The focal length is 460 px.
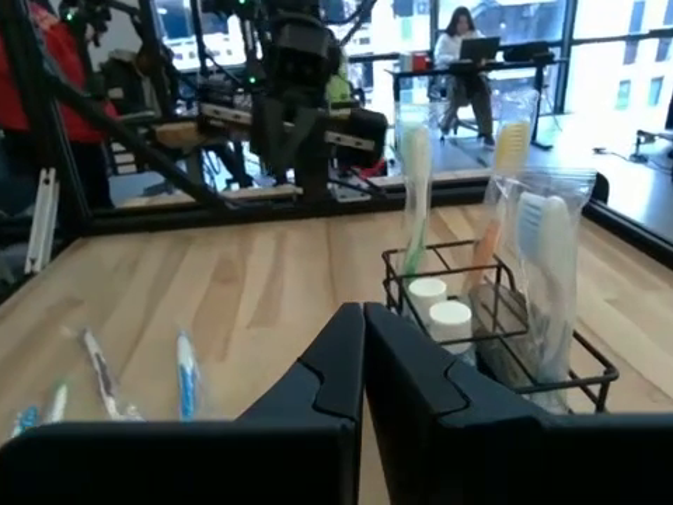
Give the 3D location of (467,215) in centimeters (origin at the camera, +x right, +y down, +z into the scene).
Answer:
(18.5, -5.3, 64.9)

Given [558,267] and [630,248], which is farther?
[630,248]

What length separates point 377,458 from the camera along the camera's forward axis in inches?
11.54

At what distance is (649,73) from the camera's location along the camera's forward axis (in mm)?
4019

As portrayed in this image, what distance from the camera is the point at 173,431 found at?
3.5 cm

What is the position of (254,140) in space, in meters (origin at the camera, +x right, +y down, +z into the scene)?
(-0.076, -0.104, 0.422)

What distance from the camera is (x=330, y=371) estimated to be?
0.234 ft

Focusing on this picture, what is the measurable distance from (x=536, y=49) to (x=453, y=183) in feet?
12.955

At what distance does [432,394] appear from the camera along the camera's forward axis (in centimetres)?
6.4

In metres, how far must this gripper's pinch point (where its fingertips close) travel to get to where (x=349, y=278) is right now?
0.397

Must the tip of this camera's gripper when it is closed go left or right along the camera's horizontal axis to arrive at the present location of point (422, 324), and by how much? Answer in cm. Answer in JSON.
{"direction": "right", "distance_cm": 4.1}

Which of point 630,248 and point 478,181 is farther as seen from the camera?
point 478,181

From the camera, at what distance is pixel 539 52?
3966 millimetres

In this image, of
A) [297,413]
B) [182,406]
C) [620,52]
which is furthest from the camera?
[620,52]

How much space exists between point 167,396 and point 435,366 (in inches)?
12.82

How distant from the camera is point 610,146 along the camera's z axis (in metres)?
3.633

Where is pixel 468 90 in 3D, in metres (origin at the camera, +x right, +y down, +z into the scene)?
(1.106, -1.353, 3.820)

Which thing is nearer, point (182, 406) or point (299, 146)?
point (182, 406)

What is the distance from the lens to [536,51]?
396.4 cm

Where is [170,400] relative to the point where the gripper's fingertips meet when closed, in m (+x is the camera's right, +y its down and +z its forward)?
(-0.135, 0.096, 0.236)

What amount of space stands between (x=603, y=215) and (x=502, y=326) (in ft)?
1.358

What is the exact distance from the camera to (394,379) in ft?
0.252

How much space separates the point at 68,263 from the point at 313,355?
0.614 m

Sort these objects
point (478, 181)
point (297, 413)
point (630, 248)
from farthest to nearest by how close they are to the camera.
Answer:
1. point (478, 181)
2. point (630, 248)
3. point (297, 413)

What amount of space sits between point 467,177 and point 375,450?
538 millimetres

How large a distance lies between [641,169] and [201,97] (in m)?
3.716

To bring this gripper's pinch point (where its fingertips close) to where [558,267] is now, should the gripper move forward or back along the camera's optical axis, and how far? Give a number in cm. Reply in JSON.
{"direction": "forward", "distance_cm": 4.6}
